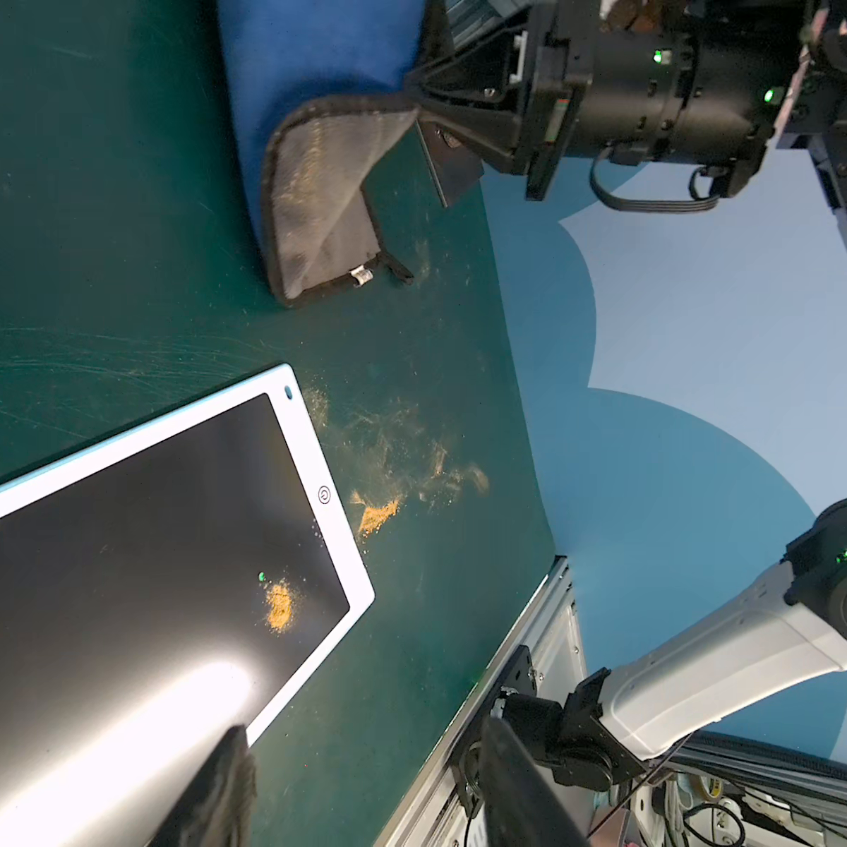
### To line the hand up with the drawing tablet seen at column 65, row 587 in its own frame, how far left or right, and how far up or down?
5.5 inches to the left / 2.5 inches down

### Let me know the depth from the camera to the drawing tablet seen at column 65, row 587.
8.6 inches

